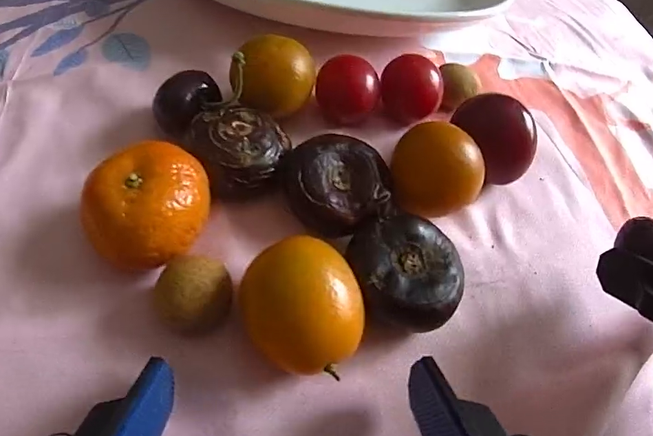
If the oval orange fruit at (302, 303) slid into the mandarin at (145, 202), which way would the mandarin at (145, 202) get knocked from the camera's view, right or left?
left

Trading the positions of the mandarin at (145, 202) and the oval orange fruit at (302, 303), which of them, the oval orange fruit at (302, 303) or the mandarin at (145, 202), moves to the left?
the oval orange fruit

